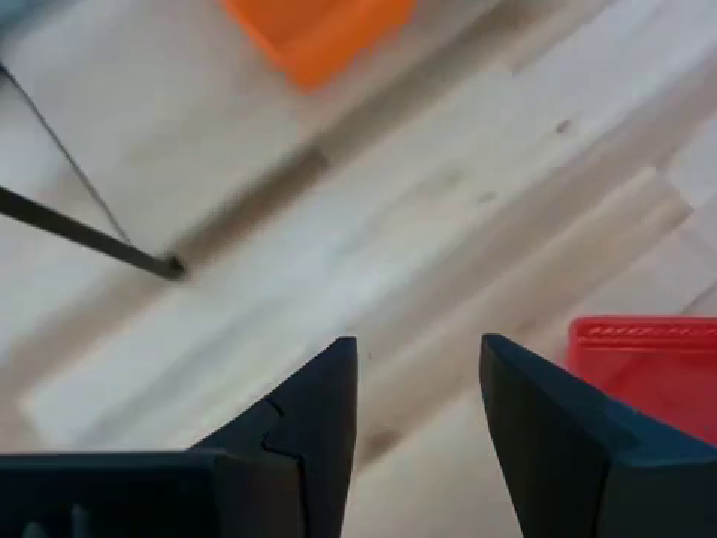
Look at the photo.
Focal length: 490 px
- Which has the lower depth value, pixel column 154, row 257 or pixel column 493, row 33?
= pixel column 154, row 257
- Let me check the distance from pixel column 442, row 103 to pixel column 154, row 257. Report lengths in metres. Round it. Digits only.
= 0.23
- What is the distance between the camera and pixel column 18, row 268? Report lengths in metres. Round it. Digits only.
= 0.35
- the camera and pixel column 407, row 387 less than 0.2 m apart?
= No.
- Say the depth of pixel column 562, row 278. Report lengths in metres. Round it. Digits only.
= 0.32
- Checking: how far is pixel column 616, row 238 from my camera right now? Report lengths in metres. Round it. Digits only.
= 0.32
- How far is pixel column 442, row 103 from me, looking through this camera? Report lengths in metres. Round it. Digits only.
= 0.35
